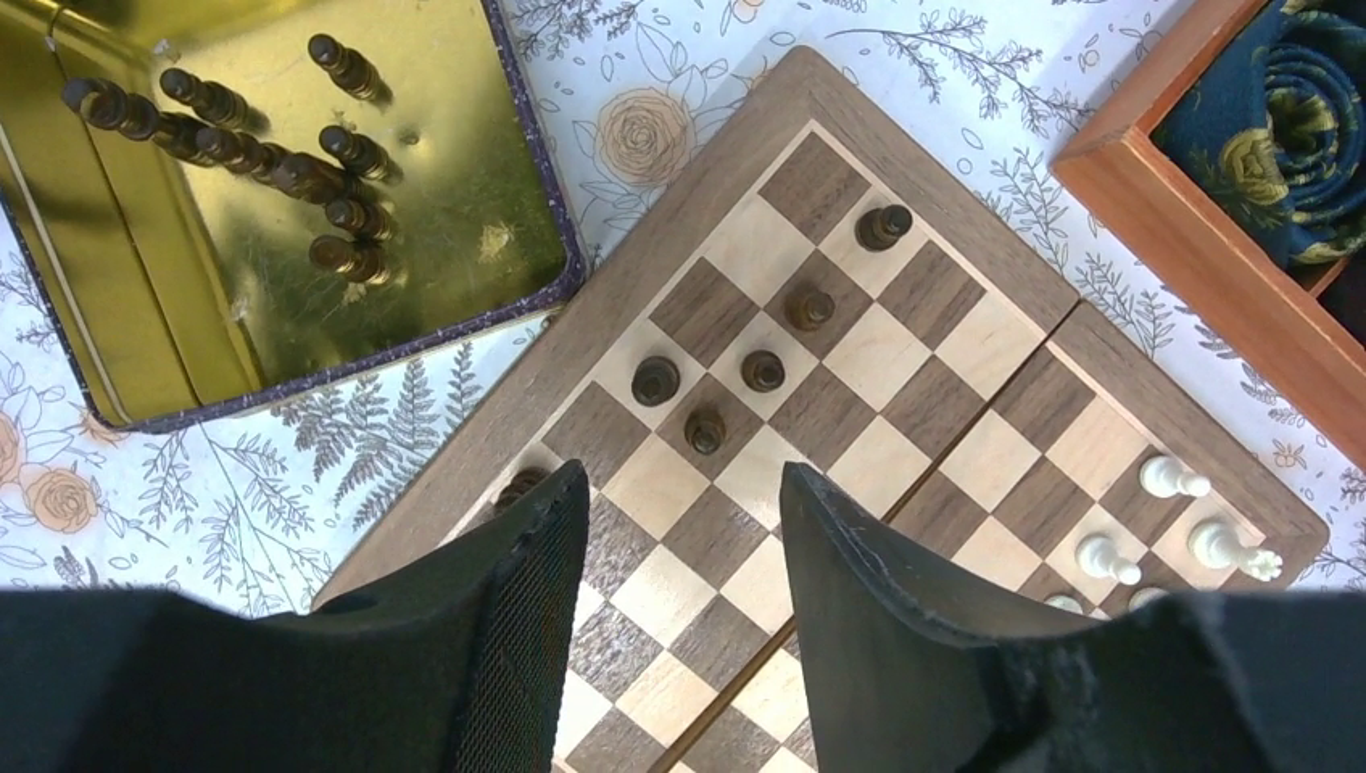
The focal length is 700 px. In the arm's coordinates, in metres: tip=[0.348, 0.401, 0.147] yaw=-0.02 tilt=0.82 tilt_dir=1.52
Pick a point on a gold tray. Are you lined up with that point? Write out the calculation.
Gold tray: at (211, 326)
Going straight down, the gripper lands at: (683, 426)
Error right in the picture ≈ -0.189 m
Error up in the picture ≈ 0.040 m
Picture right, in the arm's axes = (cos(yaw), sin(yaw)) = (cos(-0.02), sin(-0.02)) = (1.000, -0.020)
Picture up, in the arm's axes = (-sin(yaw), cos(yaw)) = (0.020, 1.000)
Move = error right · picture right + error up · picture up = -0.189 · (1.000, -0.020) + 0.040 · (0.020, 1.000) = (-0.188, 0.044) m
Goal = tip + move = (0.348, 0.401) + (-0.188, 0.044) = (0.160, 0.445) m
Distance to move = √((-0.188)² + 0.044²) = 0.193 m
Lined up (within 0.02 m)? 0.193 ≥ 0.02, so no
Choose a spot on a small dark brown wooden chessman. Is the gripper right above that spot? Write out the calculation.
Small dark brown wooden chessman: at (885, 224)
Going straight down, the gripper lands at: (683, 426)
Error right in the picture ≈ 0.068 m
Error up in the picture ≈ 0.070 m
Picture right, in the arm's axes = (cos(yaw), sin(yaw)) = (cos(-0.02), sin(-0.02)) = (1.000, -0.020)
Picture up, in the arm's axes = (-sin(yaw), cos(yaw)) = (0.020, 1.000)
Move = error right · picture right + error up · picture up = 0.068 · (1.000, -0.020) + 0.070 · (0.020, 1.000) = (0.069, 0.069) m
Goal = tip + move = (0.348, 0.401) + (0.069, 0.069) = (0.417, 0.470) m
Distance to move = √(0.069² + 0.069²) = 0.098 m
Lined up (within 0.02 m)? 0.098 ≥ 0.02, so no
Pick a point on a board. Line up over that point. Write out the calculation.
Board: at (975, 403)
Going straight down, the gripper lands at: (683, 426)
Error right in the picture ≈ 0.111 m
Error up in the picture ≈ 0.007 m
Picture right, in the arm's axes = (cos(yaw), sin(yaw)) = (cos(-0.02), sin(-0.02)) = (1.000, -0.020)
Picture up, in the arm's axes = (-sin(yaw), cos(yaw)) = (0.020, 1.000)
Move = error right · picture right + error up · picture up = 0.111 · (1.000, -0.020) + 0.007 · (0.020, 1.000) = (0.111, 0.005) m
Goal = tip + move = (0.348, 0.401) + (0.111, 0.005) = (0.459, 0.406) m
Distance to move = √(0.111² + 0.005²) = 0.111 m
Lined up before moving (within 0.02 m)? 0.111 ≥ 0.02, so no
